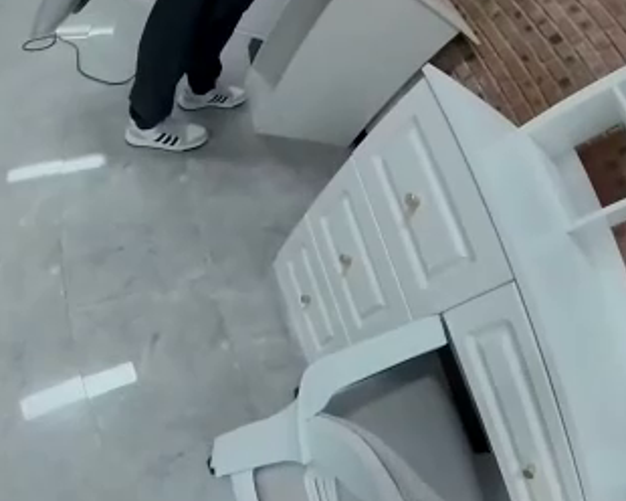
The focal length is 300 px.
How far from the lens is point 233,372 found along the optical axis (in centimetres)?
82.7

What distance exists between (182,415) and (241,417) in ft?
0.492

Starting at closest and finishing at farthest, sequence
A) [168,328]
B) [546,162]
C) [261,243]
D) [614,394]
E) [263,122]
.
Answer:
[614,394], [546,162], [168,328], [261,243], [263,122]

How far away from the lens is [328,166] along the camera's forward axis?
4.544ft

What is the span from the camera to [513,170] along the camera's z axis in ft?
1.627

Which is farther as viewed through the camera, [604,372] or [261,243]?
[261,243]

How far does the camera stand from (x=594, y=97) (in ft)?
1.679

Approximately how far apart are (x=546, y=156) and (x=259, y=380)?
1.009m

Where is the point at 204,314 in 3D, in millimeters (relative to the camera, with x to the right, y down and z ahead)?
(-303, 161, 884)

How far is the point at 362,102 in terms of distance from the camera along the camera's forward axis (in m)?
1.269

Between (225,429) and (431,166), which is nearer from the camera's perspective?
(431,166)

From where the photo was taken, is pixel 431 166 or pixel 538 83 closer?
pixel 431 166

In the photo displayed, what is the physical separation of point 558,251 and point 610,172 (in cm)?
49.1

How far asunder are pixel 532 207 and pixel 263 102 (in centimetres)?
107.4

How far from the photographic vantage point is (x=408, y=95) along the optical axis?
52.4 centimetres

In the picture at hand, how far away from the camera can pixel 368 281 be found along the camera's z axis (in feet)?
2.066

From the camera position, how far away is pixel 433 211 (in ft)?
1.586

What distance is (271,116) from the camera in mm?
1249

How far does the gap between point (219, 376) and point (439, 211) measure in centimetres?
68.5

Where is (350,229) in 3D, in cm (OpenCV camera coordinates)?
(7.6, -4.6, 67.3)

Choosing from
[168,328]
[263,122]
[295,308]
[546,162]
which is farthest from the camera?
[263,122]

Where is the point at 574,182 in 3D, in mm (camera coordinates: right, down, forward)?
(694, -254, 687)

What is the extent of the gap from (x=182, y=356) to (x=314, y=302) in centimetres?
37.2
